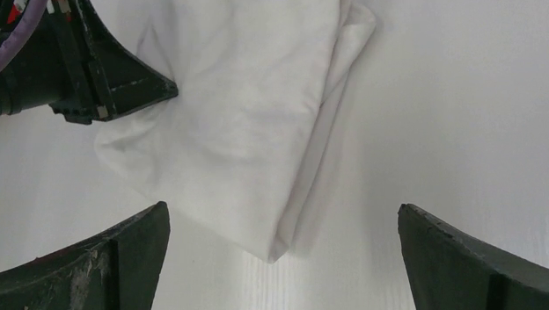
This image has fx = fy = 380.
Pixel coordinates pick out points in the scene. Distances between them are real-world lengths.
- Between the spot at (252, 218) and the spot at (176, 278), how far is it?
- 9.9 cm.
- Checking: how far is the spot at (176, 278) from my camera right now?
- 35.1 cm.
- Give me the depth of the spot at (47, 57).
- 28.6 cm.
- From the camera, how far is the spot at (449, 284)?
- 10.0 cm.
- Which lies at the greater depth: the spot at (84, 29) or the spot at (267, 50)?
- The spot at (267, 50).
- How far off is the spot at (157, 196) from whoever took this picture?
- 38.0 cm.
